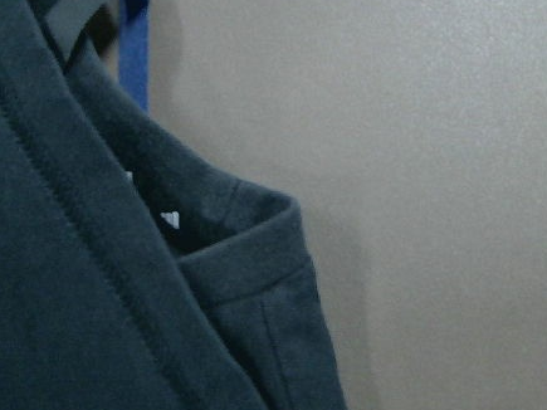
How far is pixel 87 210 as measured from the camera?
0.159 meters

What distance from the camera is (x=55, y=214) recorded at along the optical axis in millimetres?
161

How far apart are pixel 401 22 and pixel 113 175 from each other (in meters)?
0.096

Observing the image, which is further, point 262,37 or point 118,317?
point 262,37

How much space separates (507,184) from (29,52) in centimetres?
14.2

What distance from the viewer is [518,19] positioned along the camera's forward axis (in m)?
0.168

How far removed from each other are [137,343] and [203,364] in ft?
0.060

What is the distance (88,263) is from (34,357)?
0.095ft

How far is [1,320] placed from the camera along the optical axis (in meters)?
0.162

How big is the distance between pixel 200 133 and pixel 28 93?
50mm

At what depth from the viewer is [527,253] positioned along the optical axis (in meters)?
0.158

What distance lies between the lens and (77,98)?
169 millimetres

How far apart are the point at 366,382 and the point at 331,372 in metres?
0.013

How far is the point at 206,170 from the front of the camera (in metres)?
0.165

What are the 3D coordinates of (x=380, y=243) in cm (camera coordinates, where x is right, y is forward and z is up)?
(3.0, 16.4, -1.1)

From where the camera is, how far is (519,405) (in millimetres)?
153

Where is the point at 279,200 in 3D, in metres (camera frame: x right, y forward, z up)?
(0.002, 0.159, 0.001)

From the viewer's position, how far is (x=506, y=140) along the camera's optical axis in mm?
164

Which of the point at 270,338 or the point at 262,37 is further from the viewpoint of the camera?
the point at 262,37

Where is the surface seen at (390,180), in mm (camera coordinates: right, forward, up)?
(34, 166, 7)
